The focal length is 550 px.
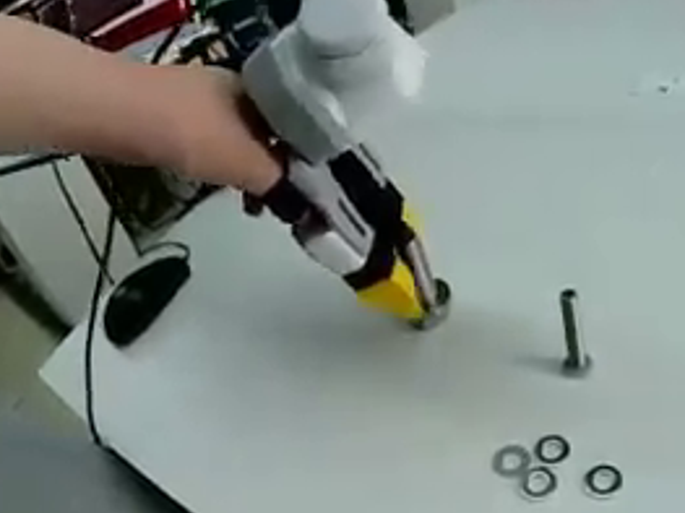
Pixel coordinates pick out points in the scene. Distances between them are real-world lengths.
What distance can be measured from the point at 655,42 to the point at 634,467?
64.2 centimetres

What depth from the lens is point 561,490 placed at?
0.783ft

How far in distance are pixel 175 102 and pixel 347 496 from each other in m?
0.223

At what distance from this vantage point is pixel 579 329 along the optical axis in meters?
0.270

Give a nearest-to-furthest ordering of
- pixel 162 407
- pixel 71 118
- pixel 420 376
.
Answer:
1. pixel 71 118
2. pixel 420 376
3. pixel 162 407

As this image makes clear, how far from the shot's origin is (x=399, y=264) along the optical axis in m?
0.325

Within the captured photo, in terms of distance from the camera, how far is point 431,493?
26.8cm

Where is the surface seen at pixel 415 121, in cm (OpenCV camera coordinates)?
(8.4, -16.4, 64.7)

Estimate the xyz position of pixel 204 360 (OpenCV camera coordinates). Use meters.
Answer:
(-0.113, 0.081, 0.431)

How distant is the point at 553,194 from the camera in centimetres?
43.5

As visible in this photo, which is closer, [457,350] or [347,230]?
[347,230]

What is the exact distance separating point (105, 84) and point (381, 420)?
240 mm

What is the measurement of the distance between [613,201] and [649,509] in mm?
261

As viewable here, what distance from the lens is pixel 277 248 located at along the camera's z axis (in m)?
0.522

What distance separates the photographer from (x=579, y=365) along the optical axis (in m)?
0.286

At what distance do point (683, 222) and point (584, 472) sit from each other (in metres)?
0.220

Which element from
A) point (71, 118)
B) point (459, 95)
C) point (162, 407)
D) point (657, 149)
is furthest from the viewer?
point (459, 95)

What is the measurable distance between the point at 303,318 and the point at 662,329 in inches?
10.24

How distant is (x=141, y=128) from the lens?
24.2 cm

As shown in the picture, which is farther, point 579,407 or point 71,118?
point 579,407

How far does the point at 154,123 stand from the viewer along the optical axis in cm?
24.3

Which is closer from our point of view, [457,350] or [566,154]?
[457,350]

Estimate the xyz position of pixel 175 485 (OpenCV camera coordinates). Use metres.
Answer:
(-0.119, 0.150, 0.339)
